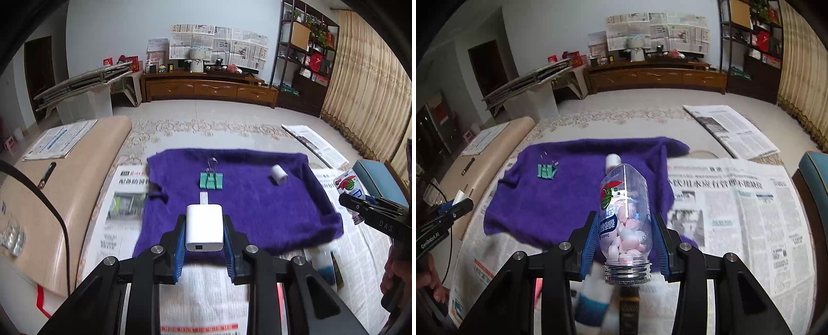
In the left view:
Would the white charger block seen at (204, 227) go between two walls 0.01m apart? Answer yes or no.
No

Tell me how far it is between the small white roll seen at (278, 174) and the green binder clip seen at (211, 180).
Around 0.141m

